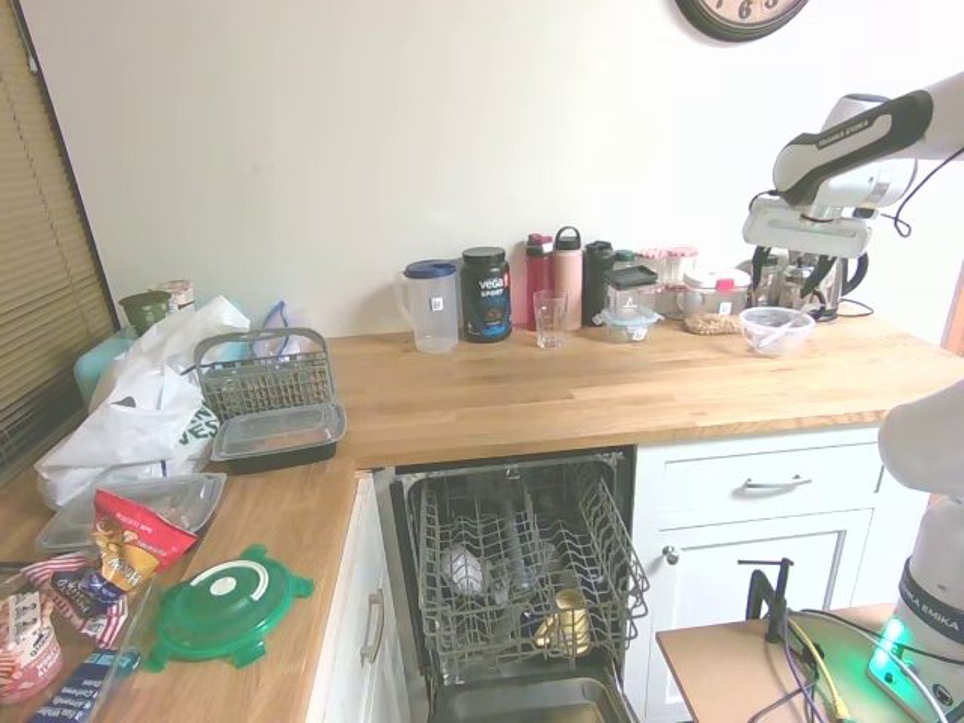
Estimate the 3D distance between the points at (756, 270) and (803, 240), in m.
0.089
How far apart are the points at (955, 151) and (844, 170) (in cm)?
12.1
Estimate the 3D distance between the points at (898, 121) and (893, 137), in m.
0.017
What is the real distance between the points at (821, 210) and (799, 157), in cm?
16.7
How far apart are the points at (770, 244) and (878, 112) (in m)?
0.340
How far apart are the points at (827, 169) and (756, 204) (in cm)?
22.5
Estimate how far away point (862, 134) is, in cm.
71.8
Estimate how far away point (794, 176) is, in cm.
82.5
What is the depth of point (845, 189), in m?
0.817
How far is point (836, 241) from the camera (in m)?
0.996
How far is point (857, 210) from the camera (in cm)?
94.0
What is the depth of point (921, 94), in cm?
65.3
